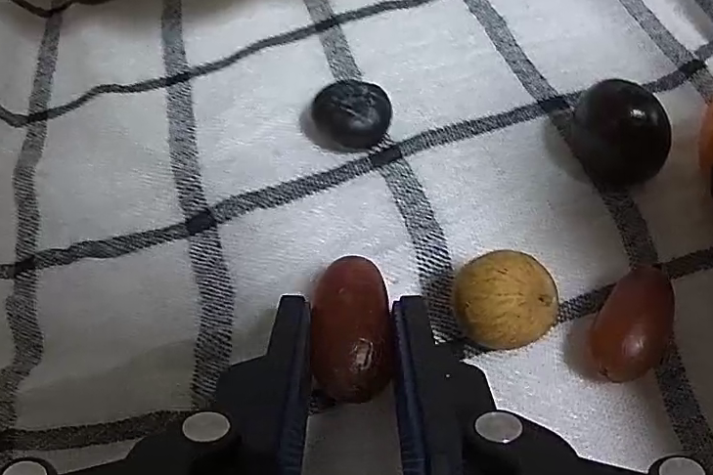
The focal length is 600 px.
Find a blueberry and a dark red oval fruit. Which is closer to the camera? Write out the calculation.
Blueberry: at (350, 112), depth ≈ 16.0 cm
Dark red oval fruit: at (350, 345), depth ≈ 11.5 cm
Compare the depths: 11.5 < 16.0
Closer: dark red oval fruit
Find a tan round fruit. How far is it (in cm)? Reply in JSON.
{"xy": [503, 300], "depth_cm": 11.6}
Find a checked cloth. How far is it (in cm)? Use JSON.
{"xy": [65, 181], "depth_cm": 16.4}
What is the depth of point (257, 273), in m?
0.144
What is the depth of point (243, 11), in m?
0.209
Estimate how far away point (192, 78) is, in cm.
18.9
